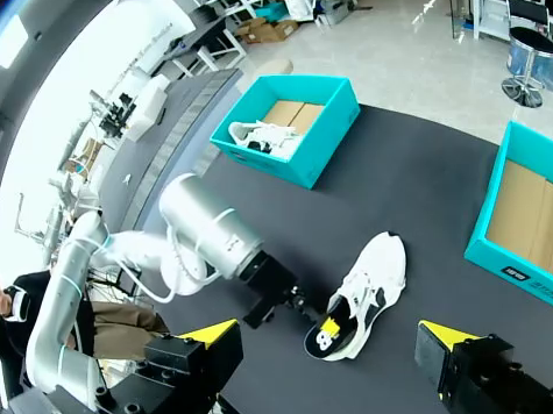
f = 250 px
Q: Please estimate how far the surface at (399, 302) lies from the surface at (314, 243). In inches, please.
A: 9.8 in
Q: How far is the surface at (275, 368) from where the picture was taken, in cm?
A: 51.5 cm
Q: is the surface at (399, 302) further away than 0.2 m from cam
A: yes
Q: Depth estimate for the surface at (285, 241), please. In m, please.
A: 0.636 m
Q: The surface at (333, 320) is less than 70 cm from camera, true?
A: yes
